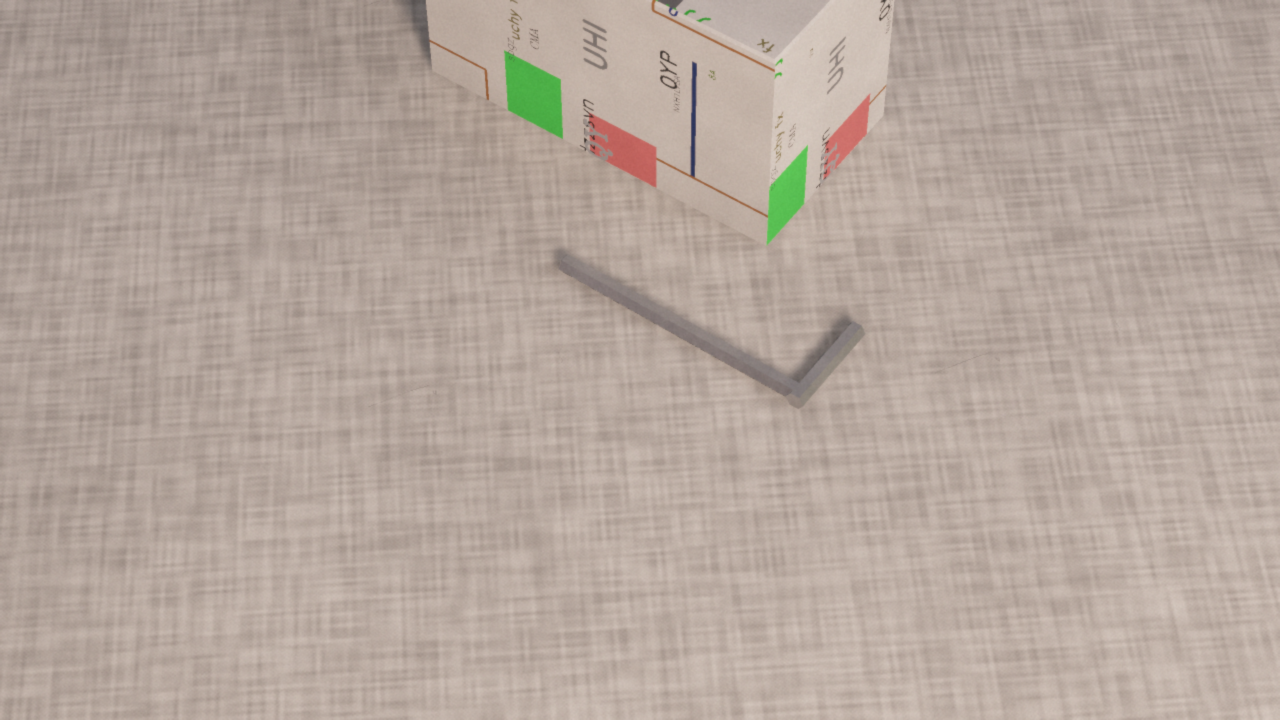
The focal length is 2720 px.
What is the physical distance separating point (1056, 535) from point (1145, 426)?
0.05 m

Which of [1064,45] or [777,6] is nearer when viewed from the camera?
[777,6]

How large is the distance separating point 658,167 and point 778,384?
0.272 feet

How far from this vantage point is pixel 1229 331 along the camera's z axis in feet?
2.53

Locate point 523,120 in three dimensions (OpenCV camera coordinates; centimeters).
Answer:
(-3.5, -7.2, 82.3)

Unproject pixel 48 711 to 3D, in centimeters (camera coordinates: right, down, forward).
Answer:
(-15.1, 9.0, 69.6)

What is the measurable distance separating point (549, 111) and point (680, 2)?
3.15 inches

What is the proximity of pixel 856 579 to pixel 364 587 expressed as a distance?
0.427ft

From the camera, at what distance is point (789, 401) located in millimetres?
755

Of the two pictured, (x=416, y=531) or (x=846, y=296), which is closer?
(x=416, y=531)

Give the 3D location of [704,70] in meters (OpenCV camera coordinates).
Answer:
(0.018, -0.080, 0.752)

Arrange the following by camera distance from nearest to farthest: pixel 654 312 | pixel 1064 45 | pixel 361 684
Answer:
pixel 361 684 → pixel 654 312 → pixel 1064 45

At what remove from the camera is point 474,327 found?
773 mm

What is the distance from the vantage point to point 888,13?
2.578ft

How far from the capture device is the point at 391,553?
0.72m

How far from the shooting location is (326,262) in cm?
78.9

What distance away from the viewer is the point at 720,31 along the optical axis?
738mm

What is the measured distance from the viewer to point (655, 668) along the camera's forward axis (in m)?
0.70

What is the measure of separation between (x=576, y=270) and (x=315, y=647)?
0.461ft

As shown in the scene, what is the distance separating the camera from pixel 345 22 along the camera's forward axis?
0.85 metres

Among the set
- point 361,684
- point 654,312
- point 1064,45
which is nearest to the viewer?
point 361,684

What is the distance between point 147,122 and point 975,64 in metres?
0.25
